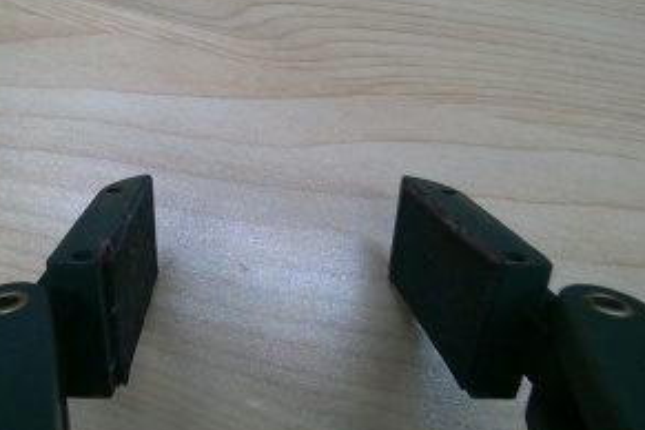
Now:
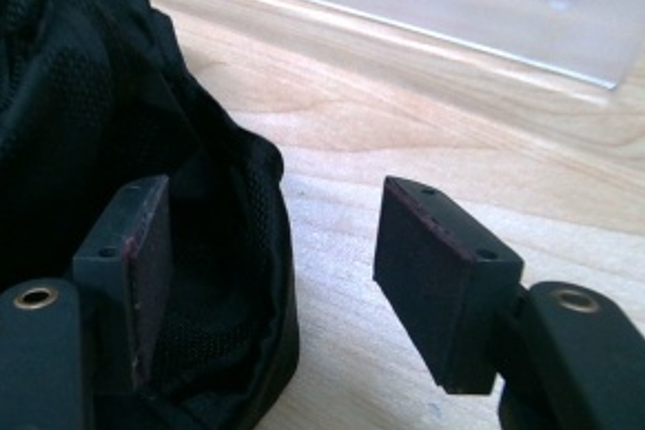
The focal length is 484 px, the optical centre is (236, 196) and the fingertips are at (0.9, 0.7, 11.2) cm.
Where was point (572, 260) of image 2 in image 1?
[167, 131]
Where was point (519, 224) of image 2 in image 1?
[119, 104]
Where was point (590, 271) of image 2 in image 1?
[183, 139]
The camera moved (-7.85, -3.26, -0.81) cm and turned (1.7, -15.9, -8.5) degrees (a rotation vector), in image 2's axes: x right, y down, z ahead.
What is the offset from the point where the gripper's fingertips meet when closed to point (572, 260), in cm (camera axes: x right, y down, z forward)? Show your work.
In image 1: (167, 131)
Lens distortion: small
With the camera's turn undone = (167, 131) rotated by (-1.7, 15.9, 8.5) degrees = (311, 146)
Shift in x = 311 − 572 = -261 px
Pixels from centre = 311 − 236 = 75 px
Depth = (focal length × move right − pixels from centre × move ahead) / shift = (484 × (-7.85) − 75 × (-0.81)) / (-261) = (-3799.4 − (-60.75)) / (-261) = -3738.65 / (-261) = 14.3 cm
Right of the camera ≈ 10.1 cm
Down from the camera ≈ 1.9 cm
From the fingertips = (right, down, depth) − fingertips = (10.1, 1.9, 14.3) − (0.9, 0.7, 11.2) = (9.2, 1.2, 3.1) cm
Between the fingers? no
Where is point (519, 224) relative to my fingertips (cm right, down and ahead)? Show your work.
In image 1: (119, 104)
Lens distortion: small
With the camera's turn undone = (119, 104) rotated by (-1.7, 15.9, 8.5) degrees = (269, 115)
Shift in x = 269 − 519 = -250 px
Pixels from centre = 269 − 236 = 33 px
Depth = (focal length × move right − pixels from centre × move ahead) / shift = (484 × (-7.85) − 33 × (-0.81)) / (-250) = (-3799.4 − (-26.73)) / (-250) = -3772.67 / (-250) = 15.1 cm
Right of the camera = (x − centre x) × depth / focal length = (519 − 236) × 15.1 / 484 = 8.8 cm
Down from the camera = (y − centre y) × depth / focal length = (224 − 196) × 15.1 / 484 = 0.9 cm
From the fingertips = (right, down, depth) − fingertips = (8.8, 0.9, 15.1) − (0.9, 0.7, 11.2) = (7.9, 0.2, 3.9) cm
Between the fingers? no
